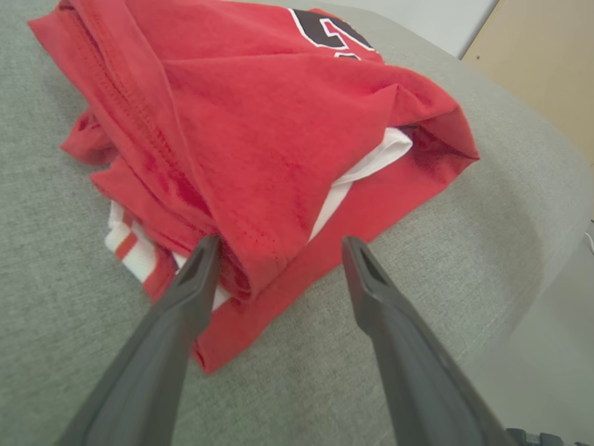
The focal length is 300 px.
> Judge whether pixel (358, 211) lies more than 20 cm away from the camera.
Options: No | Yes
No
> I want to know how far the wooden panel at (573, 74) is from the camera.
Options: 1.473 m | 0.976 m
0.976 m
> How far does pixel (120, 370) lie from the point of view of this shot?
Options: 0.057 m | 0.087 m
0.057 m
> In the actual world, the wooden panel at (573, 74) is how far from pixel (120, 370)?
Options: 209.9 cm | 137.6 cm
137.6 cm
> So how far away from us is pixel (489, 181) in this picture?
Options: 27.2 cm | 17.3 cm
27.2 cm
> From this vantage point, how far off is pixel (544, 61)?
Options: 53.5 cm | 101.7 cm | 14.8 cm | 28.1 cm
101.7 cm
